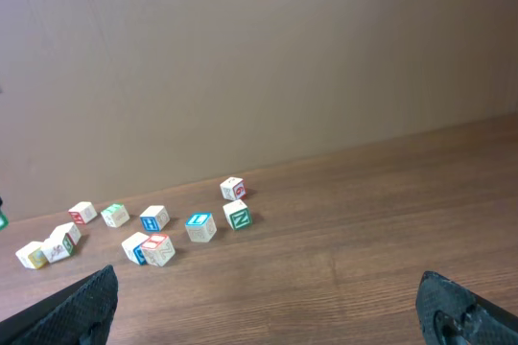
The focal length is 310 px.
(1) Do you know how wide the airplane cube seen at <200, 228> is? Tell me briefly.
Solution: The estimated width of the airplane cube seen at <200, 228> is 4.0 cm.
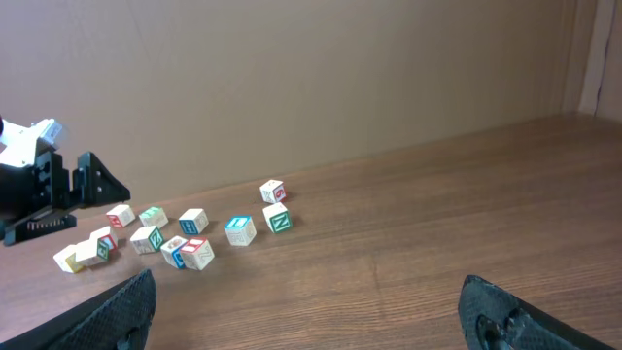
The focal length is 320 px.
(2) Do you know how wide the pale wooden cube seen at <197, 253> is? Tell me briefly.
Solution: The estimated width of the pale wooden cube seen at <197, 253> is 3.9 cm.
